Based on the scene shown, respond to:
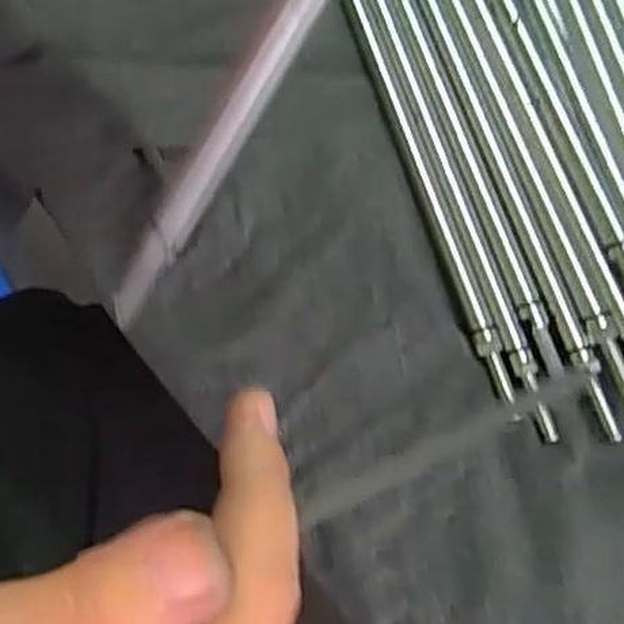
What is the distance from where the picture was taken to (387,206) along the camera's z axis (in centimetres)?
26.3

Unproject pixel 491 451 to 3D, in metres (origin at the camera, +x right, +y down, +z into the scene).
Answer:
(0.050, 0.039, 0.245)

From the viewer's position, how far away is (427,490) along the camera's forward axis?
0.241 metres

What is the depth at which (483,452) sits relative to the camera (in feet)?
0.804

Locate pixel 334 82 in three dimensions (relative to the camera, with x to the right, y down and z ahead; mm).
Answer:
(7, -79, 273)

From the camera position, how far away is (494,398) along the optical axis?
249mm

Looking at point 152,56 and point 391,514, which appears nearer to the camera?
point 391,514

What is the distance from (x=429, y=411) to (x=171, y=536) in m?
0.116

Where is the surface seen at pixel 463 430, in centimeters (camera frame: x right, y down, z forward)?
(4.2, 3.4, 24.7)

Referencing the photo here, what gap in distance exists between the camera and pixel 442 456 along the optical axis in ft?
0.802

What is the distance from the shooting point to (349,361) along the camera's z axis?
24.9cm

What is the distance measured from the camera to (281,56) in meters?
0.134

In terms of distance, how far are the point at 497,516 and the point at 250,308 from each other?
90 millimetres

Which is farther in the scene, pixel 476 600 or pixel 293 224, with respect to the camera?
pixel 293 224

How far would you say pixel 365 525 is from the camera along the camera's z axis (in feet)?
0.771

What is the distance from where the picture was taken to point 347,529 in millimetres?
234

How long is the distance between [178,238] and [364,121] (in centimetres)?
13.1

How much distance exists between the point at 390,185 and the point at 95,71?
0.345ft

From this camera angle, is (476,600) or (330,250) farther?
(330,250)

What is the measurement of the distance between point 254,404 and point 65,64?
0.479ft

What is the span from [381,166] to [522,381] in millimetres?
80
